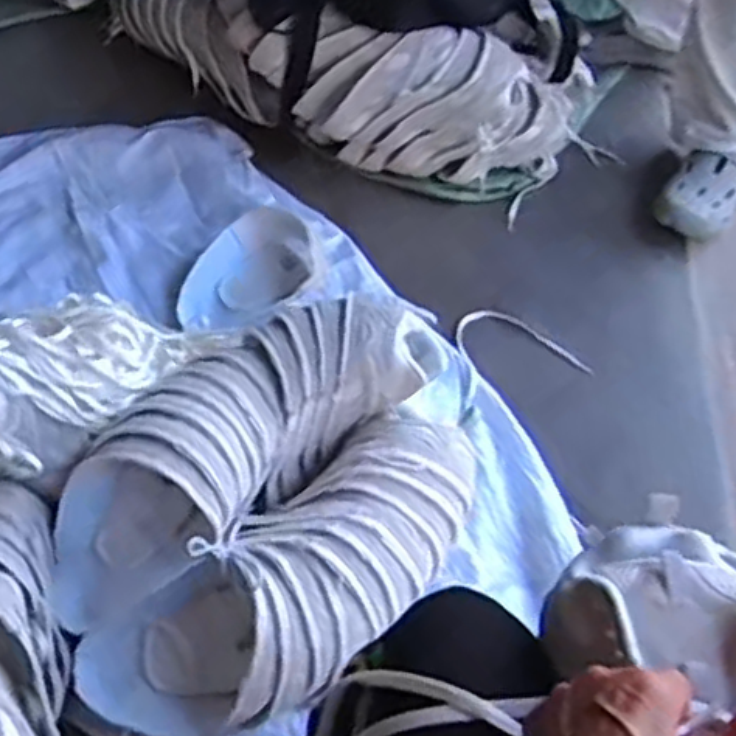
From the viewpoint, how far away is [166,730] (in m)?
0.93

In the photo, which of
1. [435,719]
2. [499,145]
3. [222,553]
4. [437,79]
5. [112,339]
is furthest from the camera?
[499,145]

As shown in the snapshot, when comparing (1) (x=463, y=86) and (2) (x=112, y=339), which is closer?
(2) (x=112, y=339)

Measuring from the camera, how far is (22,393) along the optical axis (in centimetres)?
94.1

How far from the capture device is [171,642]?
966 millimetres

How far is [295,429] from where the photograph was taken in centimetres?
101.8

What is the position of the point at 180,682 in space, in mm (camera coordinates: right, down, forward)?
(-188, 311, 957)

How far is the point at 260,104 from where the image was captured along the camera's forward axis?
4.800ft

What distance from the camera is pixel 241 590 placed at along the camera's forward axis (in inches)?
36.40

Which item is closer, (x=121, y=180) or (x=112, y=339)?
(x=112, y=339)

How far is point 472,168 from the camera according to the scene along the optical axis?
1.43 metres

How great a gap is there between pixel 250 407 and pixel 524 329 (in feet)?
1.56

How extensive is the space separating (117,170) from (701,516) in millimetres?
954

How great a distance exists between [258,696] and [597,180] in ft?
2.86

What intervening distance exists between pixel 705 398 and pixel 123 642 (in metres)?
0.78

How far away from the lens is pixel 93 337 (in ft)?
3.31

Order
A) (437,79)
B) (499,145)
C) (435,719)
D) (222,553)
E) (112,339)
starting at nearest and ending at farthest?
(435,719) < (222,553) < (112,339) < (437,79) < (499,145)

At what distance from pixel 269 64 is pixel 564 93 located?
1.439 ft

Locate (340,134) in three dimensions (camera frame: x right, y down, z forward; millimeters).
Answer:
(-40, -347, 1379)

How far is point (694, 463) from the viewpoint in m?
1.24

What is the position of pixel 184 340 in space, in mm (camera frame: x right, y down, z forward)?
(-244, -36, 1235)

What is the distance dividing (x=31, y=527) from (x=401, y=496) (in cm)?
38.6

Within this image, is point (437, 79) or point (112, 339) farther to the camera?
point (437, 79)
